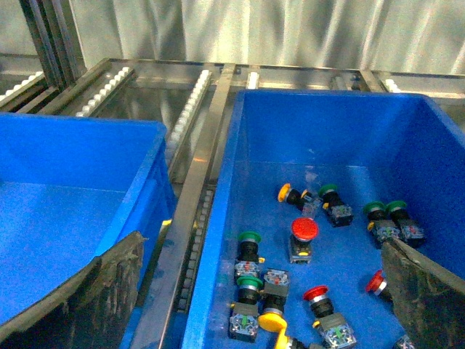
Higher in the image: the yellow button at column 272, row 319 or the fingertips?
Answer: the fingertips
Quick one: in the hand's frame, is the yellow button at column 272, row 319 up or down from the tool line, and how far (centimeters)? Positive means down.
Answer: 26.6
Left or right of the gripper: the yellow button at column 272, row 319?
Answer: right
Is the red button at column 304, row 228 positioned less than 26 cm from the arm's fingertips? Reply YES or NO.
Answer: NO
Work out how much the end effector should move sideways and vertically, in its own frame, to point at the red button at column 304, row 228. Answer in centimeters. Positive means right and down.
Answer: [10.3, 22.2]
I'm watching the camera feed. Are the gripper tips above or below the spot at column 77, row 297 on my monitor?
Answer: above
